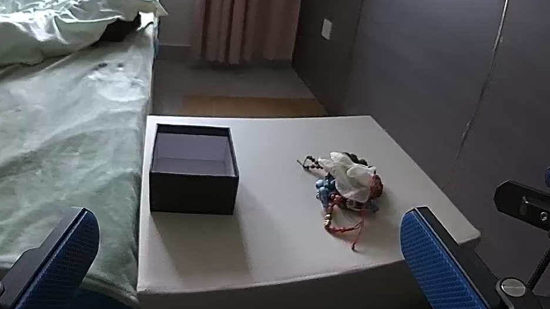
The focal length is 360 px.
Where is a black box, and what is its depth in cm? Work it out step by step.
Position in the image: (203, 184)
Edges: (150, 167), (238, 171)
Apparent size = sqrt((238 - 150)^2 + (171 - 167)^2) = 88 px
Physical size: about 10.8 cm
Distance = focal length * physical size / apparent size = 360 * 10.8 / 88 = 44.2 cm
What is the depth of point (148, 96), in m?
0.75
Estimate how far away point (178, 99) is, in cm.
169.2
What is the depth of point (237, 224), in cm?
41.3
